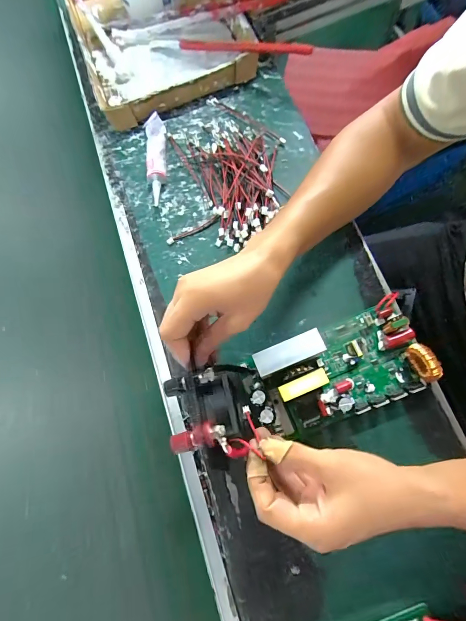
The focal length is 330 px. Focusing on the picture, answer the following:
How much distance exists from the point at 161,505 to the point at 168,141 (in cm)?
90.3

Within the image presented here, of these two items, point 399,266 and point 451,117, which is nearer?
point 451,117

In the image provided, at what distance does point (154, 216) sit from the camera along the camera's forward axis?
0.432m

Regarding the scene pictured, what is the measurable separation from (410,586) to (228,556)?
176 mm

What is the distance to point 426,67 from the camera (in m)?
0.301

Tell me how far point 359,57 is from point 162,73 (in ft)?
2.386

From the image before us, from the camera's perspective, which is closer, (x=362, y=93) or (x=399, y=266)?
(x=399, y=266)

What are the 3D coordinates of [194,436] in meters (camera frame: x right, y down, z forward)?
(-0.031, 0.103, 0.267)

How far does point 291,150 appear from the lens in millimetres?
436

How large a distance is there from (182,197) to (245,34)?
0.273 meters

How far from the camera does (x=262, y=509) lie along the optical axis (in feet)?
0.795

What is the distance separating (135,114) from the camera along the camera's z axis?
45.8cm

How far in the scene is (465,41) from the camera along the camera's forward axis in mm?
265

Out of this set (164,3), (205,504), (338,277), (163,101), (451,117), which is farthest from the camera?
(164,3)

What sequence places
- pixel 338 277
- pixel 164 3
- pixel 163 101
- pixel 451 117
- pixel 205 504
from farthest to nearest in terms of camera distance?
pixel 164 3 → pixel 163 101 → pixel 338 277 → pixel 205 504 → pixel 451 117

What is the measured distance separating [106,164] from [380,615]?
0.611 m

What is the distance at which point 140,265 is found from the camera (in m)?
0.424

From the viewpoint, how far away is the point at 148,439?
1281 millimetres

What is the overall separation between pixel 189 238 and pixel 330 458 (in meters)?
0.296

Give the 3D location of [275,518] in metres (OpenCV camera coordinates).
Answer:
(0.031, 0.151, 0.238)

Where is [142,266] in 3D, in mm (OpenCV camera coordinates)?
(-117, -57, 421)

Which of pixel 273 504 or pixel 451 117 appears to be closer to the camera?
pixel 273 504

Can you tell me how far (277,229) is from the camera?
310 mm
